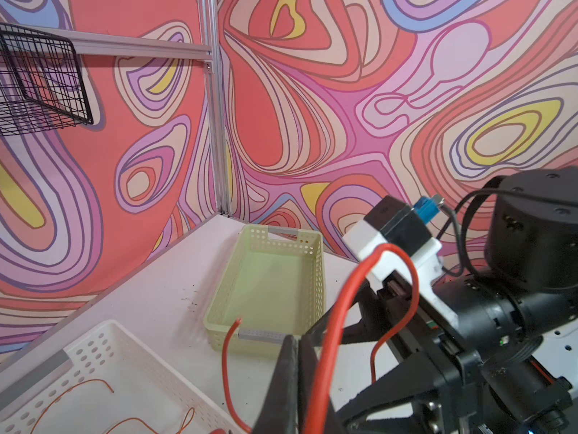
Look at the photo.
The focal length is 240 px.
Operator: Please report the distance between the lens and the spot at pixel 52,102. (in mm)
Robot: Roughly 419 mm
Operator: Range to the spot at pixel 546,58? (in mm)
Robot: Roughly 397 mm
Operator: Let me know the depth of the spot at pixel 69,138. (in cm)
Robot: Roughly 45.8 cm
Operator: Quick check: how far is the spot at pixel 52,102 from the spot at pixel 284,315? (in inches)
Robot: Roughly 21.9 in
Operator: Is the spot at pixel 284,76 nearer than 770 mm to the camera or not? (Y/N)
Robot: Y
